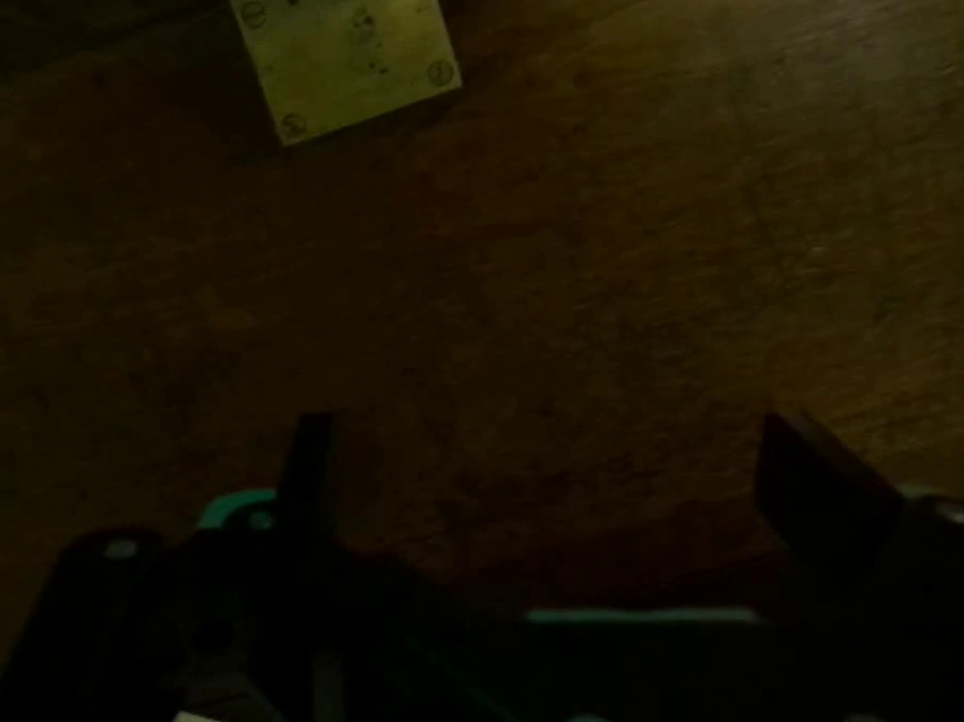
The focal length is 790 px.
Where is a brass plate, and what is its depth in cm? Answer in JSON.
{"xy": [341, 23], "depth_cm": 31.6}
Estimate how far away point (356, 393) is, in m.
0.368
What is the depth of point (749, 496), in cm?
38.1
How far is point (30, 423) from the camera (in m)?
0.377
